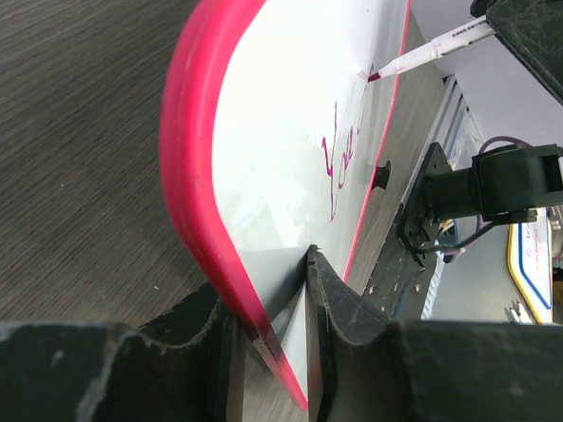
camera-to-spot at [247, 328] distance: 10.2cm
measured depth of the marker: 18.7cm
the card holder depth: not in view
